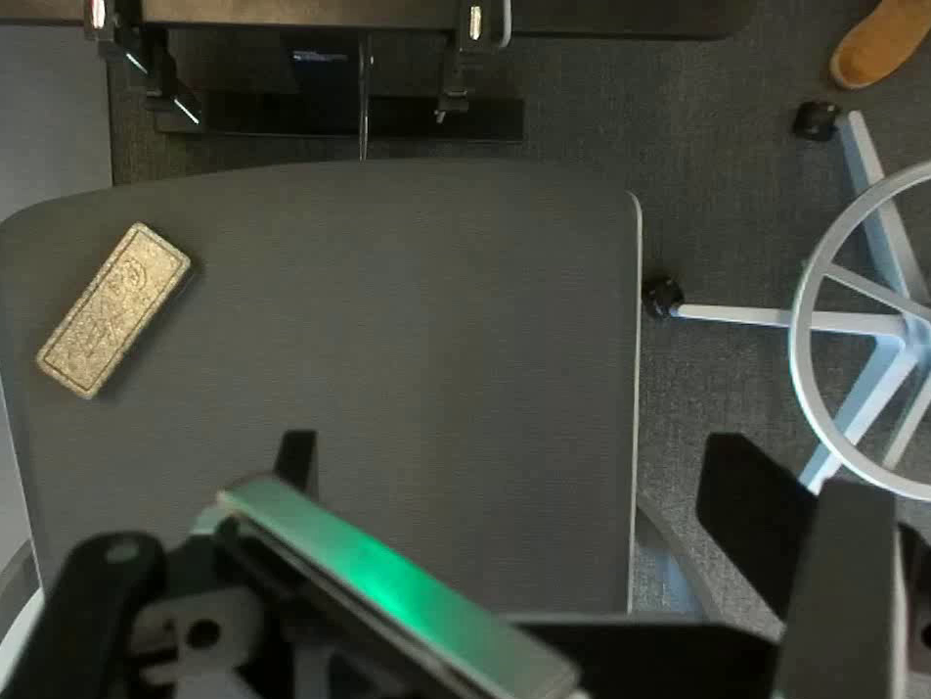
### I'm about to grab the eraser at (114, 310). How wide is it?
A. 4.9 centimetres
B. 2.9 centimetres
A. 4.9 centimetres

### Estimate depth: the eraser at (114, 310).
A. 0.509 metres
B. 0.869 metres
A. 0.509 metres

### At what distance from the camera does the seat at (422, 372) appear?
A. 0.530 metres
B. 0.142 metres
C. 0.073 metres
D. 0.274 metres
A. 0.530 metres

